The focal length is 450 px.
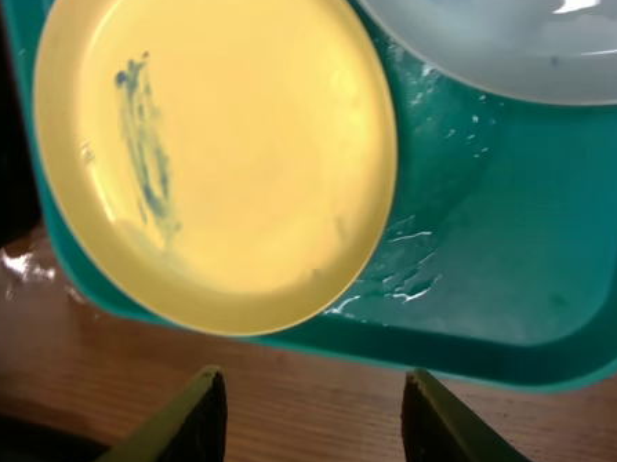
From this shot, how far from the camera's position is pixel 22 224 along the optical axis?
267mm

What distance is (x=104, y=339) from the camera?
0.295 meters

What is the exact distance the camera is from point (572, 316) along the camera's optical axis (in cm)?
18.8

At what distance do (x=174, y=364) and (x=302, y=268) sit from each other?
0.392ft

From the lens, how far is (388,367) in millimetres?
212

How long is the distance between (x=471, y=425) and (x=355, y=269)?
0.136 metres

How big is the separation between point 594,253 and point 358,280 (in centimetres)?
10.0

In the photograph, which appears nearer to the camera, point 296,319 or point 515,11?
point 515,11

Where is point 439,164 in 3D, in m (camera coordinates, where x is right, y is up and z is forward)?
(0.055, 0.028, 0.189)

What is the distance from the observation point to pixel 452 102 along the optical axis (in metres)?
0.180

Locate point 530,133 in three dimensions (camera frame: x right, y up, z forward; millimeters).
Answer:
(87, 38, 173)

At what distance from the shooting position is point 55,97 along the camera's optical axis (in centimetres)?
23.1

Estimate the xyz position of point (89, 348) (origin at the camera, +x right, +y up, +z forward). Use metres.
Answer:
(-0.149, -0.080, 0.304)

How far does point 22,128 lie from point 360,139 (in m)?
0.198

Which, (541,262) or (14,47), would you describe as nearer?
(541,262)

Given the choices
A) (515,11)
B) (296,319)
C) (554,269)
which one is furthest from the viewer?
(296,319)

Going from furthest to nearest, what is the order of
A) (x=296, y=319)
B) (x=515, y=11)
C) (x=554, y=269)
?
(x=296, y=319)
(x=554, y=269)
(x=515, y=11)

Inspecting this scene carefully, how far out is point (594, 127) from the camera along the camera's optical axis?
6.50 inches

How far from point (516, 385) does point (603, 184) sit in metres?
0.091

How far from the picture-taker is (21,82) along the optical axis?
23.9 centimetres

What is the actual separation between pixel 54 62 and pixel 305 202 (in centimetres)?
14.5

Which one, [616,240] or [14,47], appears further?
[14,47]

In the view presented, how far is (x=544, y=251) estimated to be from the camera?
184mm
